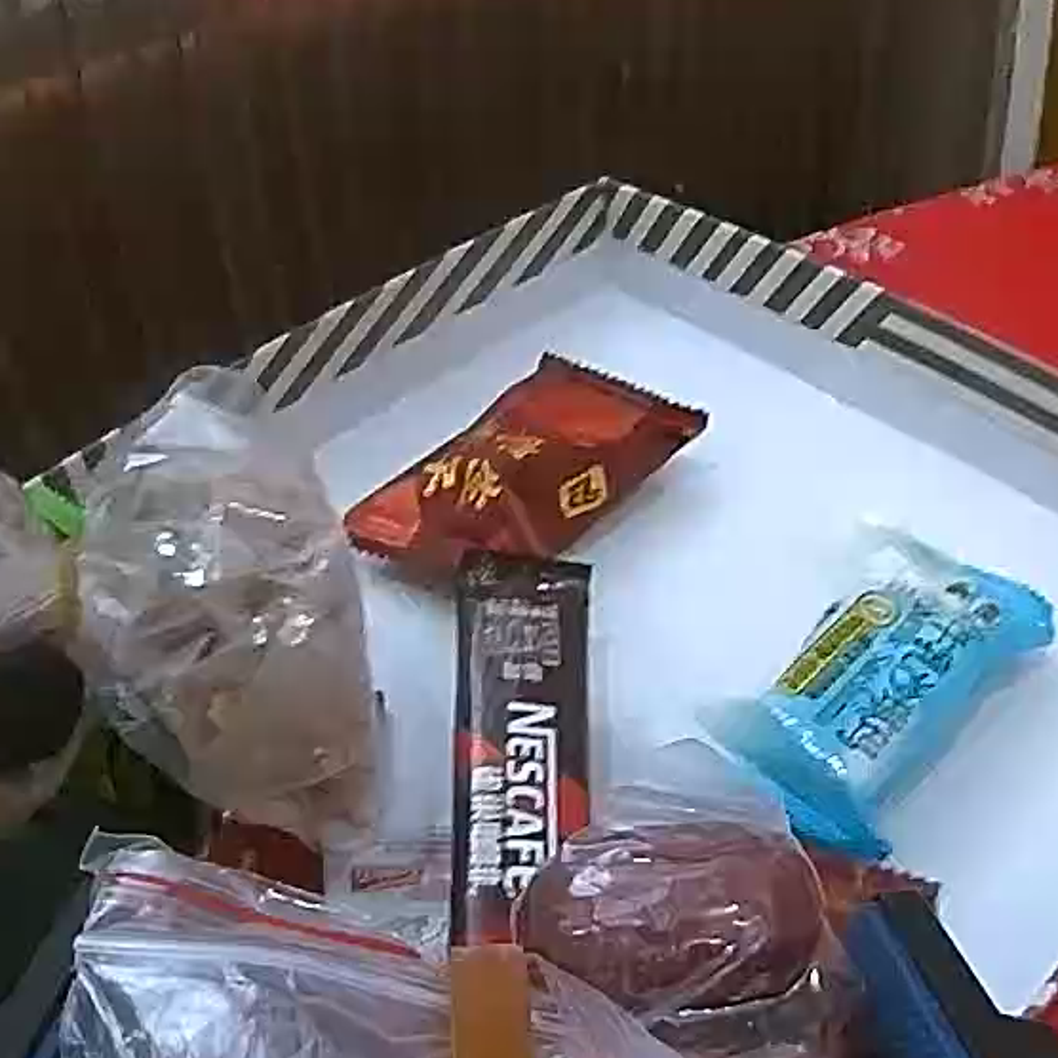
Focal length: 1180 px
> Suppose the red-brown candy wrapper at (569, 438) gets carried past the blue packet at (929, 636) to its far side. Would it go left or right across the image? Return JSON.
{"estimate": "right"}
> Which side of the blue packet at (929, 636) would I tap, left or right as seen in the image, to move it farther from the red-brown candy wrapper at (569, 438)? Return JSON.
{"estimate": "left"}
